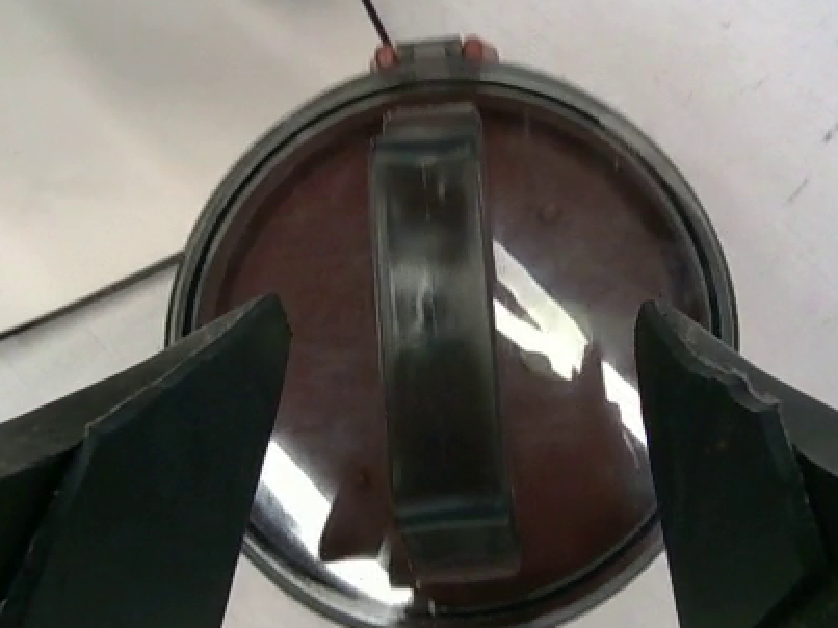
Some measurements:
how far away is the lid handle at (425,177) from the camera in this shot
15.8 cm

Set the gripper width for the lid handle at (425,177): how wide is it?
2.1 cm

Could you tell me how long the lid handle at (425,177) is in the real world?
9.6 cm

